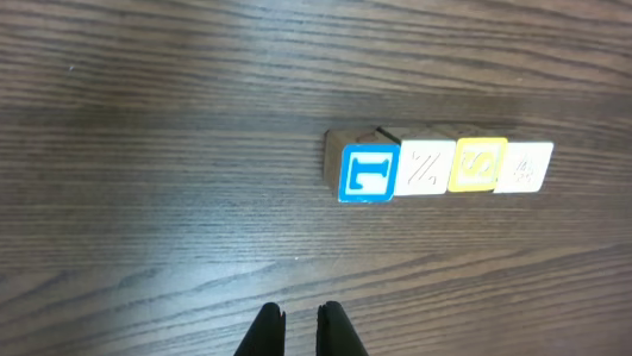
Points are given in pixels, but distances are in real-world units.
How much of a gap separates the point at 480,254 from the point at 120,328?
9.49 inches

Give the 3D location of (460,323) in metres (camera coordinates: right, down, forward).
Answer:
(0.108, 0.110, 0.295)

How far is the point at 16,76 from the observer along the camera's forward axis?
0.167m

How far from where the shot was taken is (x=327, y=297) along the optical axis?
255 mm

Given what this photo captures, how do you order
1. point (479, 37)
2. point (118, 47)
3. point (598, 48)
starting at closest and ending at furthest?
point (118, 47)
point (479, 37)
point (598, 48)

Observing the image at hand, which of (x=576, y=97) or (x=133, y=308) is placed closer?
(x=133, y=308)

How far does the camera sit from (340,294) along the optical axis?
0.845ft

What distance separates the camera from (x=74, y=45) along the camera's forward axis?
16.9 cm

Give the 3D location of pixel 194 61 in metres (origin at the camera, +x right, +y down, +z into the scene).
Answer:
(-0.059, -0.056, 0.184)

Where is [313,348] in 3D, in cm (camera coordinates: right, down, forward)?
(-0.2, 12.0, 26.9)

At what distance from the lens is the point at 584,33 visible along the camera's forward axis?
230mm

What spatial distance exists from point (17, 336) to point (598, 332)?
0.437m

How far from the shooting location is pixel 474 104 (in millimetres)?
229

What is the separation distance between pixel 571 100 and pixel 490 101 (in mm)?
56

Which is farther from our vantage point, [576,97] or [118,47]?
[576,97]

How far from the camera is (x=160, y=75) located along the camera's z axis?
182 mm

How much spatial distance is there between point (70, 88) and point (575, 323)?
0.398 metres

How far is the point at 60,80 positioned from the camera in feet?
0.565

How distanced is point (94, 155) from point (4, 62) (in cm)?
5.4

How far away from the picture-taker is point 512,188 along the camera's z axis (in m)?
0.220

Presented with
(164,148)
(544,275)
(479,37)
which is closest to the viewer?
(164,148)

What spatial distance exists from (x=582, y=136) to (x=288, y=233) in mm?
199

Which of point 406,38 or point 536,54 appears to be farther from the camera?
point 536,54
